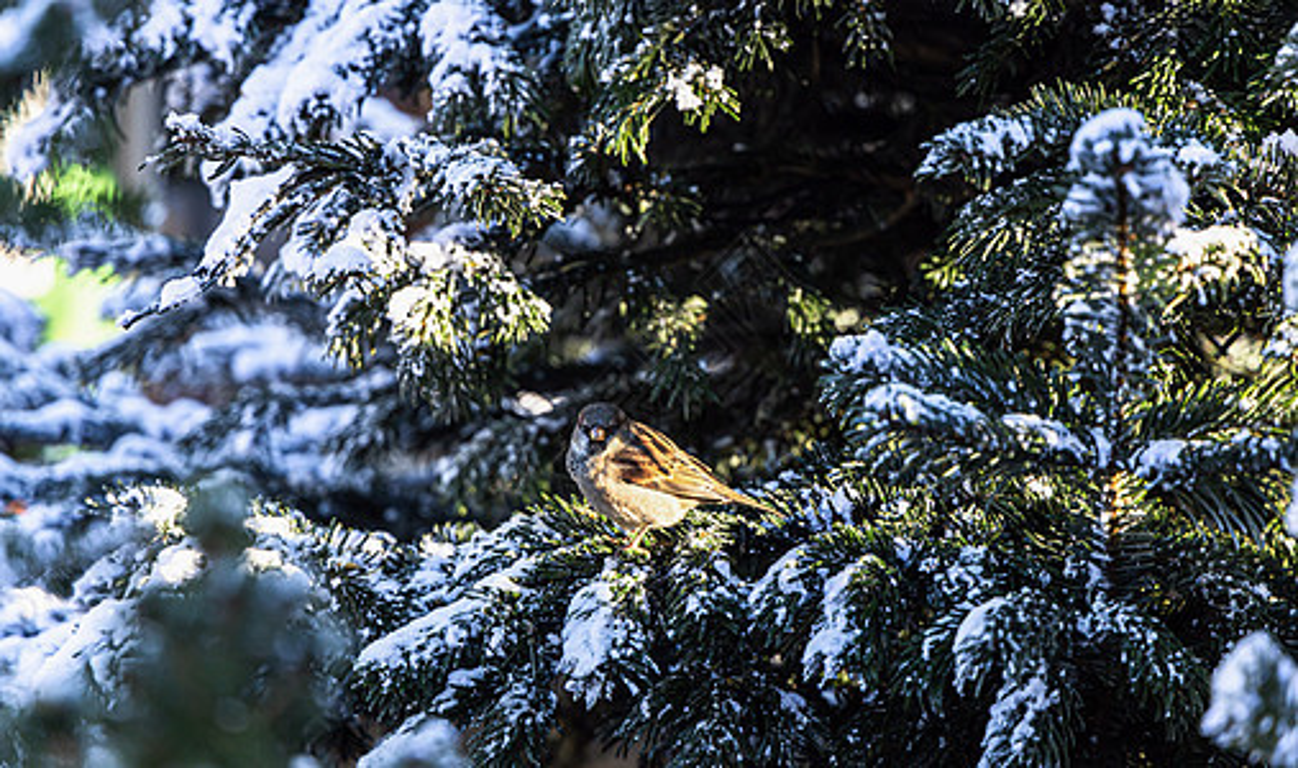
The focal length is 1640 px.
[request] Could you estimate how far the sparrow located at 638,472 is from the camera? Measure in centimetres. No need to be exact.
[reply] 104
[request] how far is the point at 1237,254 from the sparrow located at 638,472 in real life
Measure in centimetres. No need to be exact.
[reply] 39
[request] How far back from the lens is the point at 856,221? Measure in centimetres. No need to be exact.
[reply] 129
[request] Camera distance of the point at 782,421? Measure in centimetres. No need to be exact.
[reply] 126
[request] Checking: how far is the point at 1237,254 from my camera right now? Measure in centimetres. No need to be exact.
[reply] 83
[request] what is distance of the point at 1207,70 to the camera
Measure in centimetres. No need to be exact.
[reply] 99
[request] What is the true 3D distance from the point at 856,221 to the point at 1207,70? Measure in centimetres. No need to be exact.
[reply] 35
